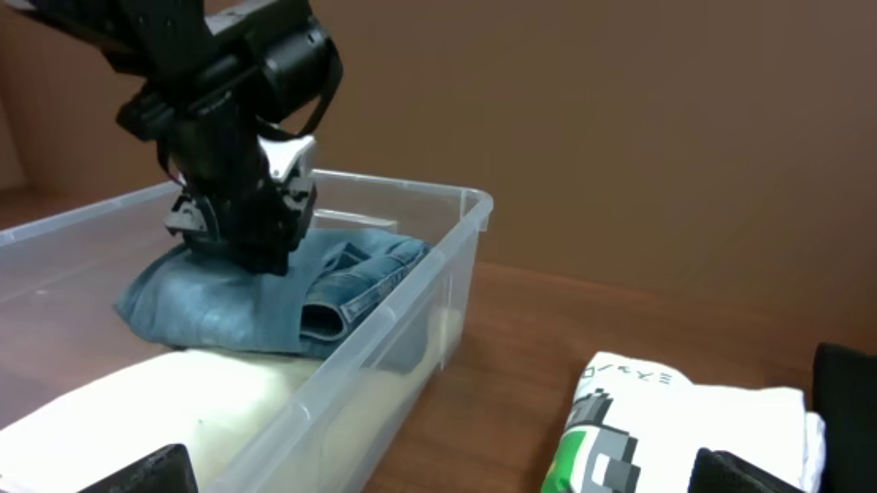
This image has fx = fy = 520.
Question: If the gripper moves 53 centimeters forward, will its fingertips overshoot the denim at x=194, y=303? Yes or no?
Answer: yes

Question: the spot where the denim at x=194, y=303 is: what camera-relative move (left/right, up/down, forward/back) gets the container at x=42, y=275 there? Measure in centimetres. Count left and up and forward as positive.
Answer: (-9.2, -2.0, 2.4)

